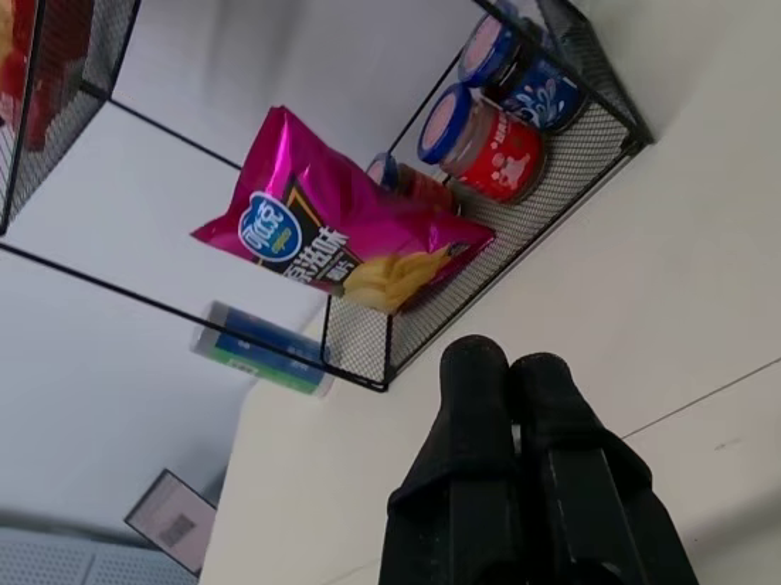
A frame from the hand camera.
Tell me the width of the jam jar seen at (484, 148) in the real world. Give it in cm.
I'd estimate 5.3cm.

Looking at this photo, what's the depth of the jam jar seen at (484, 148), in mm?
Estimated at 380mm.

